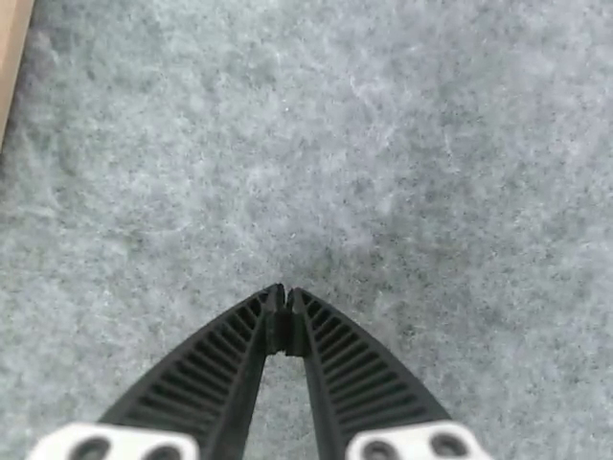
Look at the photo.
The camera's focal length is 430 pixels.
Q1. Depth to pixel (585, 149), please. [cm] Roughly is fine.
A1. 18 cm

Q2. What depth would a depth sensor at the camera report for pixel (352, 48)? [cm] Roughly is fine.
A2. 17 cm

Q3. Along the viewing direction, how far away is pixel (512, 423)? [cm] Roughly is fine.
A3. 16 cm

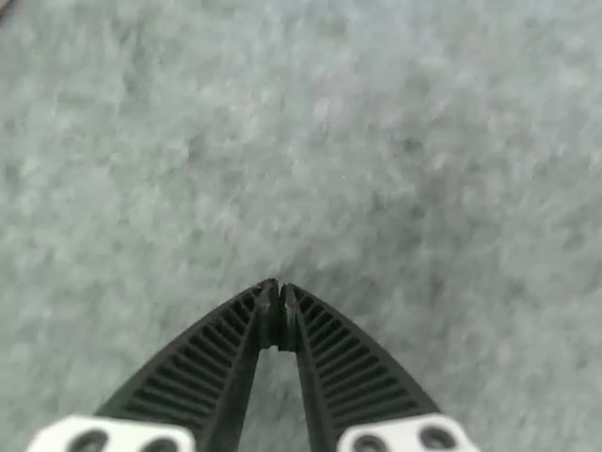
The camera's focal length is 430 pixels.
Q4. Depth to pixel (123, 53), please. [cm] Roughly is fine.
A4. 15 cm

Q5. What depth would a depth sensor at the camera report for pixel (504, 411)? [cm] Roughly is fine.
A5. 16 cm

Q6. Along the viewing direction, how far away is pixel (478, 20)? [cm] Roughly is fine.
A6. 19 cm

